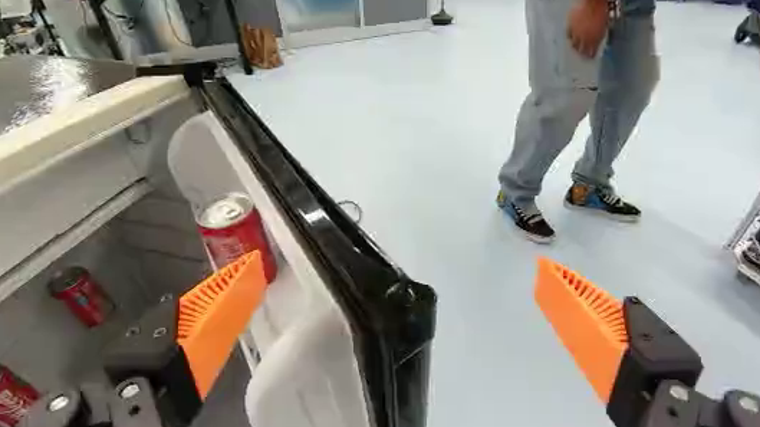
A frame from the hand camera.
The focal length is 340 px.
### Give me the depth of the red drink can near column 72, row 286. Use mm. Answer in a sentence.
Looking through the camera, the red drink can near column 72, row 286 is about 537mm away.

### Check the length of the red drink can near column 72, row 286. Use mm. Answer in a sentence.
In real life, the red drink can near column 72, row 286 is about 107mm long.

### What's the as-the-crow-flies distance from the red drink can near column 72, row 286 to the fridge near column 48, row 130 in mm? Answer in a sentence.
distance from the red drink can near column 72, row 286 to the fridge near column 48, row 130 is roughly 358mm

